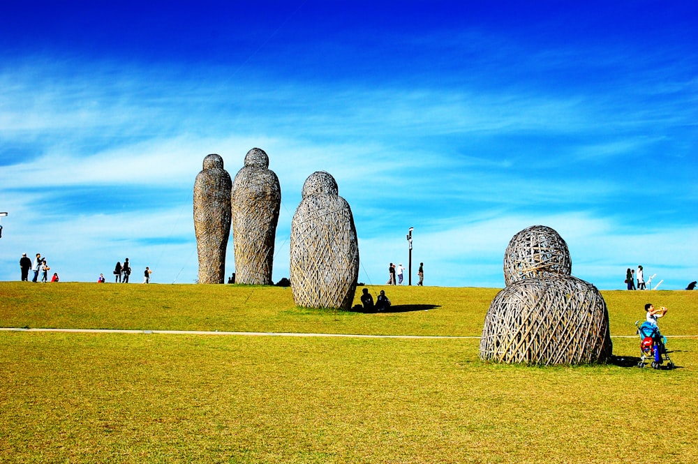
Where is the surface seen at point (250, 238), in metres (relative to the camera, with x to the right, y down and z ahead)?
(-4.24, 0.27, 27.97)

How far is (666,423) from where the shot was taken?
715cm

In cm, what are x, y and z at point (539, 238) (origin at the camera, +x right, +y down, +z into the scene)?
(382, 13, 1304)

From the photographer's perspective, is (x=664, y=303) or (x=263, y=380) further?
(x=664, y=303)

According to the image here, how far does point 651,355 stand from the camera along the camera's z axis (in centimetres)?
1221

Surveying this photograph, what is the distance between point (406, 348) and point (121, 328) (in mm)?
7821

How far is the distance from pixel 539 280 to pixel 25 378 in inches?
315

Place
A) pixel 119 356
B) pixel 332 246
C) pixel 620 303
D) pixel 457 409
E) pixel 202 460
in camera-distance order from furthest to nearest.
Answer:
1. pixel 620 303
2. pixel 332 246
3. pixel 119 356
4. pixel 457 409
5. pixel 202 460

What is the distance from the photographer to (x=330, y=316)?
63.1ft

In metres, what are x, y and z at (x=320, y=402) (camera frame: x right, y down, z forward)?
(-0.34, 2.08, 7.95)

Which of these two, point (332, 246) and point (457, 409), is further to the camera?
point (332, 246)

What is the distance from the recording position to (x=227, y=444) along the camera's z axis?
614 cm

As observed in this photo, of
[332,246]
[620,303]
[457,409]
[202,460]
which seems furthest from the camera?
[620,303]

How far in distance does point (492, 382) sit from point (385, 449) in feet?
12.0

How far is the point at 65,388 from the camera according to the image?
28.9 ft

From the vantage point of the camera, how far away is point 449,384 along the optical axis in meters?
9.20

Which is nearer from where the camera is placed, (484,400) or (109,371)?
(484,400)

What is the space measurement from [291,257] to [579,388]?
492 inches

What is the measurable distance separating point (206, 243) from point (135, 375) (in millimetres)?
23763

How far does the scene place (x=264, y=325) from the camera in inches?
684

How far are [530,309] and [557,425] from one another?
3145 mm

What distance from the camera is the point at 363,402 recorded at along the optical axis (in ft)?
26.1

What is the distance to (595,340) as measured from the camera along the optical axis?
1031cm
